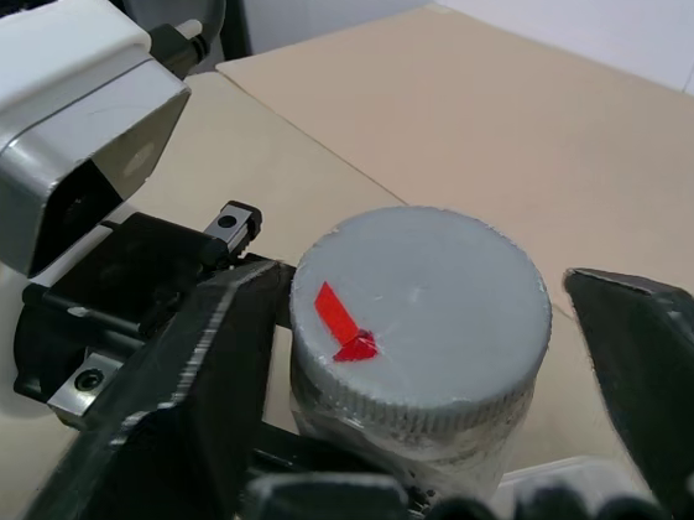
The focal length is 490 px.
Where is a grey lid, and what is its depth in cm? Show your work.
Pixel: (432, 331)
Endpoints: (292, 318), (551, 318)
Apparent span = 551 - 292 = 259 px
Real span ≈ 4.7 cm
Distance = focal length × real span / apparent span = 490 × 4.7 / 259 = 8.9 cm
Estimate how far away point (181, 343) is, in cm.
6.4
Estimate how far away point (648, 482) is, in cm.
7.4
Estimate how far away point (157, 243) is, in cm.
13.8
